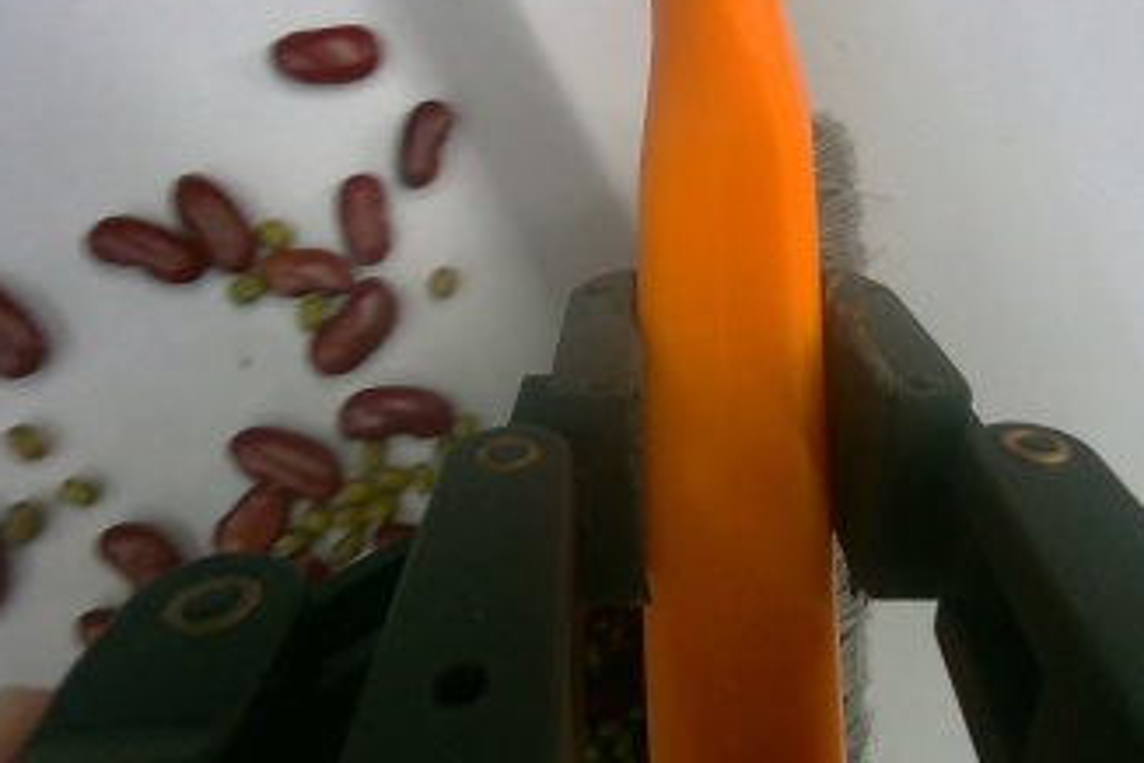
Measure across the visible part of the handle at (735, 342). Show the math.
Actual size ≈ 1.9 cm
Edges: (646, 346), (824, 339)
Size in the image = √((824 − 646)² + (346 − 339)²) = 178 px
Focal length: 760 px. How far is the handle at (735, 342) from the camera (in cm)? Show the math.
Distance = focal length × actual size ÷ size in the image = 760 × 1.9 ÷ 178 = 8.1 cm
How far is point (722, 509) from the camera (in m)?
0.077
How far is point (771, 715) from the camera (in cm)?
7.7
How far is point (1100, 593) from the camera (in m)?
0.052
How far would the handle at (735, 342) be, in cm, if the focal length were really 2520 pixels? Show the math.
Distance = focal length × actual size ÷ size in the image = 2520 × 1.9 ÷ 178 = 26.9 cm
